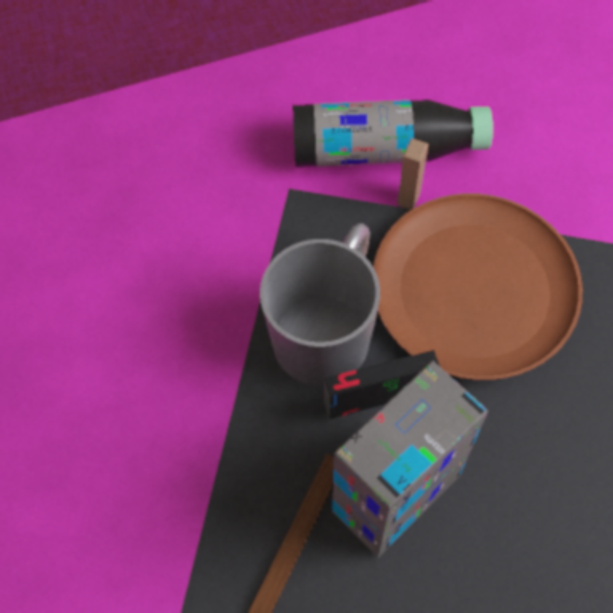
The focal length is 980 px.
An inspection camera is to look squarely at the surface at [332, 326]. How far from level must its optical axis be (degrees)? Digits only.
90
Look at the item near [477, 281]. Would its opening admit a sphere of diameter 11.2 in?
No
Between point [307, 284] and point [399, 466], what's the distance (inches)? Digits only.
7.2
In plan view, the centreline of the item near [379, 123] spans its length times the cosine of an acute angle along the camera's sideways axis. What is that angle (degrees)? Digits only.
2
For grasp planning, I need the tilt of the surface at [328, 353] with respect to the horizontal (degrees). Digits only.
87
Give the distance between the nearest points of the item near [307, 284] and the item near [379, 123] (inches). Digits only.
2.7
